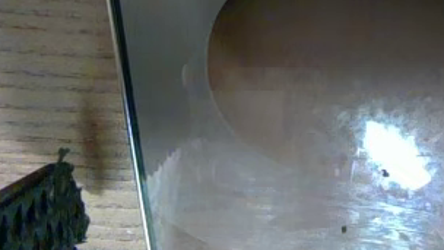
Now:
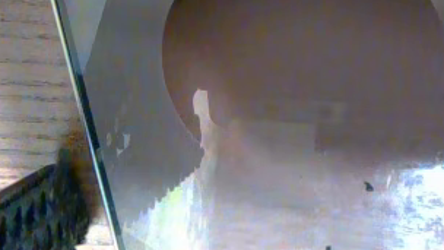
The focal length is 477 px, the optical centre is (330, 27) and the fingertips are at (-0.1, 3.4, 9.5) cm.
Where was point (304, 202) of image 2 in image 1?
[325, 186]
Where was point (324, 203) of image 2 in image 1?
[343, 187]
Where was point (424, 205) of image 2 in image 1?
[432, 189]
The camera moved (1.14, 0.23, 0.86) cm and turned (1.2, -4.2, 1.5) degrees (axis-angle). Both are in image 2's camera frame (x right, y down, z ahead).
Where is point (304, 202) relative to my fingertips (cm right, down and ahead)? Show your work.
Same point in image 1: (325, 186)
Lens distortion: small
Corrected for the turn = (325, 186) rotated by (-1.2, 4.2, -1.5) degrees = (364, 197)
Parallax in x = 364 − 304 = 60 px
Pixels from centre = 364 − 330 = 34 px
Depth = (focal length × move right − pixels from centre × move ahead) / parallax = (477 × 1.14 − 34 × 0.86) / 60 = (543.78 − 29.24) / 60 = 514.54 / 60 = 8.6 cm
Right of the camera = (x − centre x) × depth / focal length = (304 − 330) × 8.6 / 477 = -0.5 cm
Down from the camera = (y − centre y) × depth / focal length = (202 − 27) × 8.6 / 477 = 3.2 cm
From the fingertips = (right, down, depth) − fingertips = (-0.5, 3.2, 8.6) − (-0.1, 3.4, 9.5) = (-0.4, -0.2, -0.9) cm
Would the fingertips close on that exact spot? yes
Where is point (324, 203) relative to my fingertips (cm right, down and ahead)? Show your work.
Same point in image 1: (343, 187)
Lens distortion: small
Corrected for the turn = (343, 187) rotated by (-1.2, 4.2, -1.5) degrees = (383, 198)
Parallax in x = 383 − 324 = 59 px
Pixels from centre = 383 − 330 = 53 px
Depth = (focal length × move right − pixels from centre × move ahead) / parallax = (477 × 1.14 − 53 × 0.86) / 59 = (543.78 − 45.58) / 59 = 498.2 / 59 = 8.4 cm
Right of the camera = (x − centre x) × depth / focal length = (324 − 330) × 8.4 / 477 = -0.1 cm
Down from the camera = (y − centre y) × depth / focal length = (203 − 27) × 8.4 / 477 = 3.1 cm
From the fingertips = (right, down, depth) − fingertips = (-0.1, 3.1, 8.4) − (-0.1, 3.4, 9.5) = (0.0, -0.3, -1.1) cm
Would the fingertips close on that exact spot? yes
